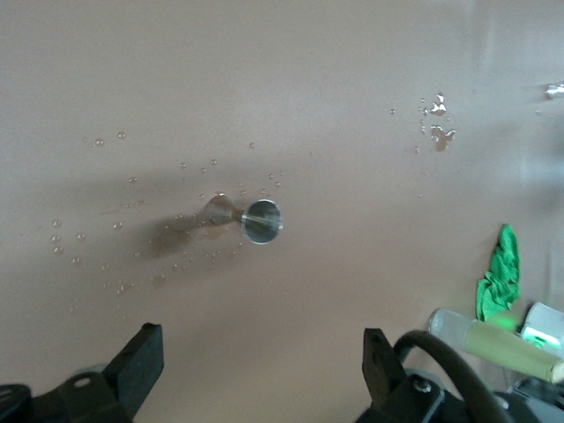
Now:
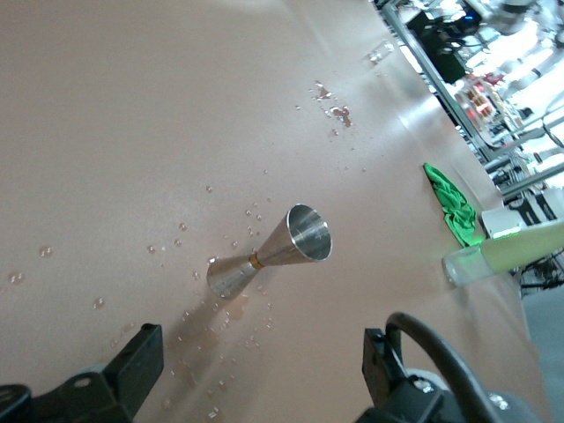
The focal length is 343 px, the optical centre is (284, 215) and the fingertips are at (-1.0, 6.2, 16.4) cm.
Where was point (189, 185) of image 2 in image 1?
[238, 136]
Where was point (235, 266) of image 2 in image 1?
[224, 208]
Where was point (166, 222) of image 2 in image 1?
[204, 153]
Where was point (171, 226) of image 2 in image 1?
[206, 158]
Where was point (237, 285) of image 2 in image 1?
[219, 219]
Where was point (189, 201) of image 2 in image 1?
[230, 147]
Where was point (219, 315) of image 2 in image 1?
[200, 229]
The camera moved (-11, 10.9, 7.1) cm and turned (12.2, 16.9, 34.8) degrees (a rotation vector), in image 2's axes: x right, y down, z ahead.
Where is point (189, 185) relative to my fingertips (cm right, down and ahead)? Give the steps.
In image 1: (238, 136)
Lens distortion: small
Corrected for the turn = (238, 136) rotated by (-12.2, -16.9, -34.8) degrees = (116, 278)
Shift in y = 278 - 185 = 93 px
Pixels from centre = 278 - 215 = 63 px
Depth = (focal length · move down - pixels from centre · move ahead) / shift = (343 · 10.9 - 63 · 7.1) / 93 = (3738.7 - 447.3) / 93 = 3291.4 / 93 = 35.4 cm
Right of the camera = (x - centre x) · depth / focal length = (189 - 284) · 35.4 / 343 = -9.8 cm
Down from the camera = (y - centre y) · depth / focal length = (185 - 215) · 35.4 / 343 = -3.1 cm
From the fingertips = (right, down, depth) - fingertips = (-9.8, -3.1, 35.4) - (-1.0, 6.2, 16.4) = (-8.8, -9.3, 19.0) cm
If I closed now, would that point be between the fingertips? no
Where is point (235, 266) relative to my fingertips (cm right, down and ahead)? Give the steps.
In image 1: (224, 208)
Lens distortion: small
Corrected for the turn = (224, 208) rotated by (-12.2, -16.9, -34.8) degrees = (145, 354)
Shift in x = 145 - 235 = -90 px
Pixels from centre = 145 - 284 = -139 px
Depth = (focal length · move right - pixels from centre · move ahead) / shift = (343 · (-11) - (-139) · 7.1) / (-90) = (-3773 - (-986.9)) / (-90) = -2786.1 / (-90) = 31.0 cm
Right of the camera = (x - centre x) · depth / focal length = (235 - 284) · 31.0 / 343 = -4.4 cm
Down from the camera = (y - centre y) · depth / focal length = (266 - 215) · 31.0 / 343 = 4.6 cm
From the fingertips = (right, down, depth) - fingertips = (-4.4, 4.6, 31.0) - (-1.0, 6.2, 16.4) = (-3.4, -1.6, 14.6) cm
If I closed now, would that point be between the fingertips? no
